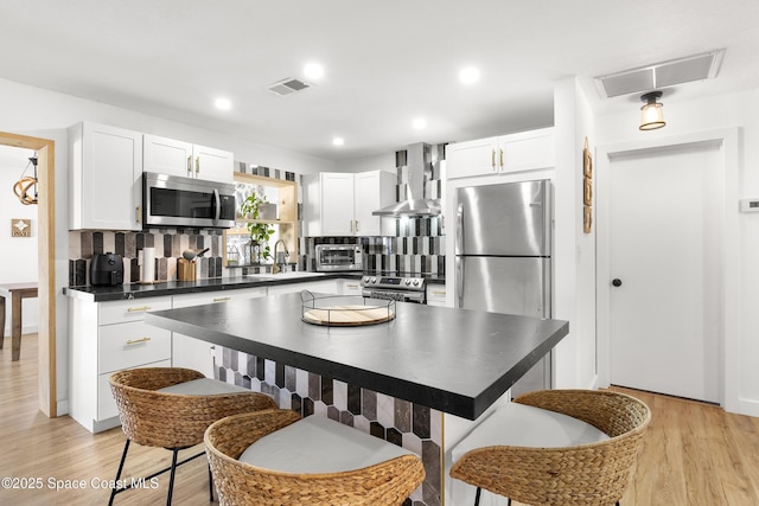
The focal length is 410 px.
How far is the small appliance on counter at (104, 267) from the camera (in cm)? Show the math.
Endpoints: (107, 252), (106, 286)
True size: about 26.9 cm
Apparent size = sqrt((107 - 106)^2 + (286 - 252)^2) = 34 px
Depth = focal length * true size / apparent size = 410 * 26.9 / 34 = 324.4 cm
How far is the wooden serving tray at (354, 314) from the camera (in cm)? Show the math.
Endpoints: (302, 316), (394, 316)
True size: about 37.0 cm
Apparent size = 394 - 302 = 92 px
Depth = focal length * true size / apparent size = 410 * 37.0 / 92 = 164.9 cm
